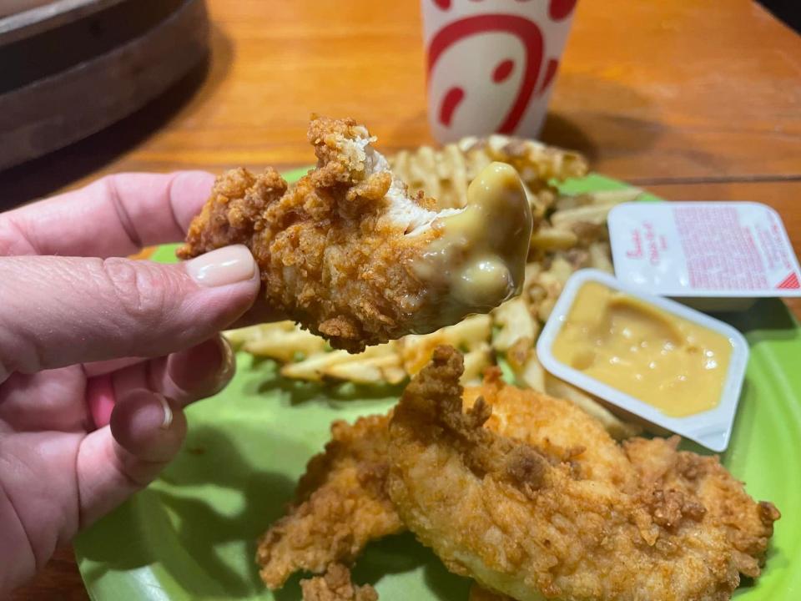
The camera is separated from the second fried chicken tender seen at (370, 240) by 0.231 m.
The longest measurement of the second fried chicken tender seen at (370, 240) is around 0.083 m.
